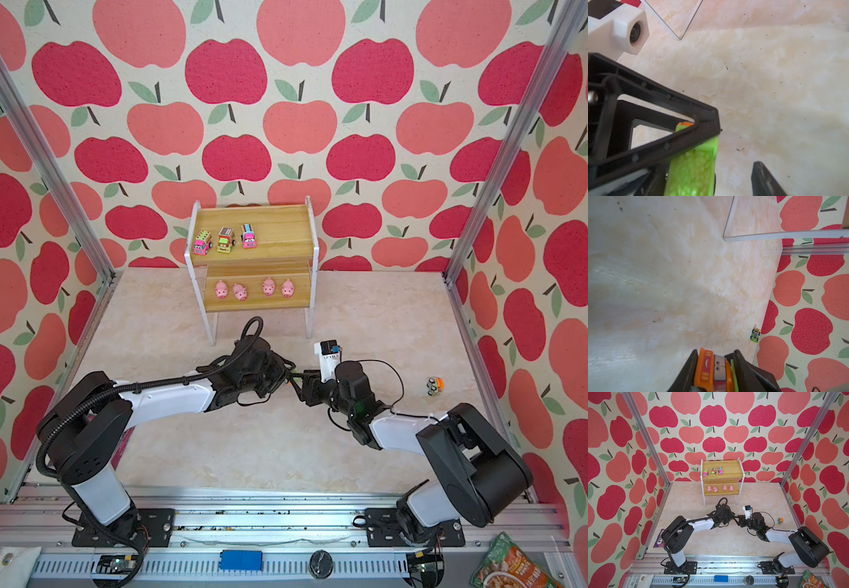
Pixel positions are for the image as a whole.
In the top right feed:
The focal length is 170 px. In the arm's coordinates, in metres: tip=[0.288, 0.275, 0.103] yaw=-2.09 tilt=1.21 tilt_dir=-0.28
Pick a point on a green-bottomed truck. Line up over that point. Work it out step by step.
Green-bottomed truck: pixel (690, 182)
Spot straight below the gripper: (761, 193)
Error right in the picture: about -0.008 m
Error up in the picture: about -0.004 m
Picture right, in the arm's axes = (cos(yaw), sin(yaw)) = (cos(-2.09), sin(-2.09)) = (-0.496, -0.868)
Picture up, in the arm's axes = (-sin(yaw), cos(yaw)) = (0.868, -0.496)
Move = error right * picture right + error up * picture up = -0.008 * (-0.496, -0.868) + (-0.004) * (0.868, -0.496) = (0.000, 0.009) m
Goal = tip + move = (0.288, 0.275) + (0.000, 0.009) = (0.288, 0.284) m
Length of the move = sqrt(0.000^2 + 0.009^2) = 0.009 m
Lined up to begin with (within 0.02 m)? 0.009 < 0.02, so yes
